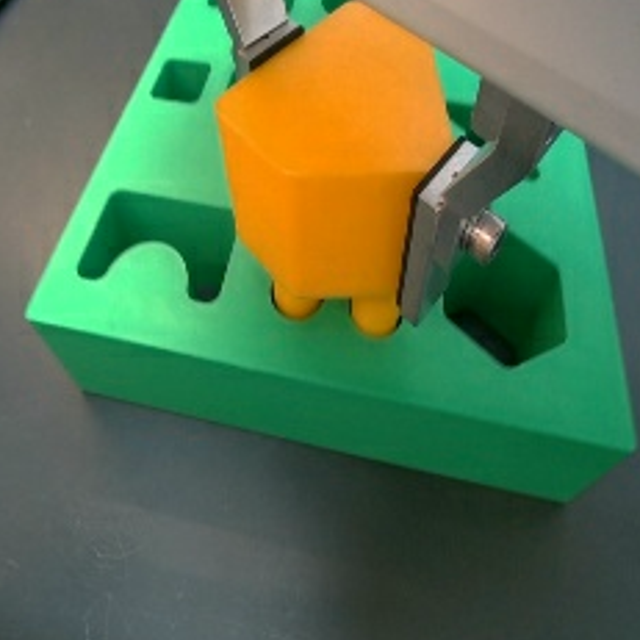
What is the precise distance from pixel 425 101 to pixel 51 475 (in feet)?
0.626

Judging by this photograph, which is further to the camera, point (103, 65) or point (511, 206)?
point (103, 65)

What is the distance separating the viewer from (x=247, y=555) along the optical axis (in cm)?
17.7

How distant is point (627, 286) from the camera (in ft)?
0.765

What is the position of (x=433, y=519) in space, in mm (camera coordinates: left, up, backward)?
(-48, -64, -183)

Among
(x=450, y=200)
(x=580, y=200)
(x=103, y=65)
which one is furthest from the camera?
(x=103, y=65)

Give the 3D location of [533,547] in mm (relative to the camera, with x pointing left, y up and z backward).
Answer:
(-89, -71, -179)

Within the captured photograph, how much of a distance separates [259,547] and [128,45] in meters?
0.291

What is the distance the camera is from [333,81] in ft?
0.431

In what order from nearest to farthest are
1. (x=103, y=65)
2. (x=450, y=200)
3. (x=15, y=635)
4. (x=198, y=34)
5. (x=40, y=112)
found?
(x=450, y=200)
(x=15, y=635)
(x=198, y=34)
(x=40, y=112)
(x=103, y=65)

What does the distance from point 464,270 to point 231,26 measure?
0.414ft

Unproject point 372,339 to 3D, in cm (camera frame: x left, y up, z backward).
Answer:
(-2.0, -0.5, -16.2)

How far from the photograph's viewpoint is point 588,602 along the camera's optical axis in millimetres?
171

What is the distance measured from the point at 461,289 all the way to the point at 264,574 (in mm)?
132

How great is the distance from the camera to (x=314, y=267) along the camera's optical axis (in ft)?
0.437

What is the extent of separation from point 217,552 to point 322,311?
8.6cm

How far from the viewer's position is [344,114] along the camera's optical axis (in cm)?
12.4

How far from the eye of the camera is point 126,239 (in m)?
0.209

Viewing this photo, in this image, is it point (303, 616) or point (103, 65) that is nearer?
point (303, 616)

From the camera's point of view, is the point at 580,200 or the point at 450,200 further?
the point at 580,200

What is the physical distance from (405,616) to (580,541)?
7.8cm

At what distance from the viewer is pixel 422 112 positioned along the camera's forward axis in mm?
124

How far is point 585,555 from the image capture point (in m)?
0.178
